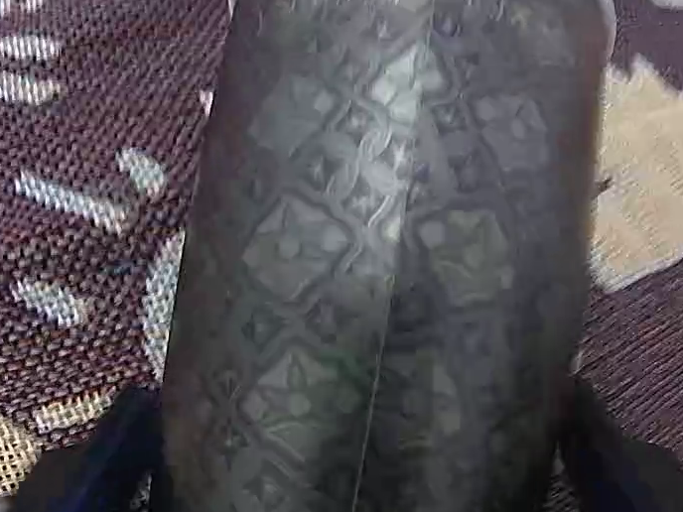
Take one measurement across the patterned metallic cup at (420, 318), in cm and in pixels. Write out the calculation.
Real size ≈ 6.6 cm
Edges: (180, 278), (574, 345)
Size in pixels = √((574 − 180)² + (345 − 278)²) = 400 px
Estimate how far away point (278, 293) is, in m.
0.09
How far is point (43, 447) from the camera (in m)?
0.12
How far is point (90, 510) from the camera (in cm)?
8.0
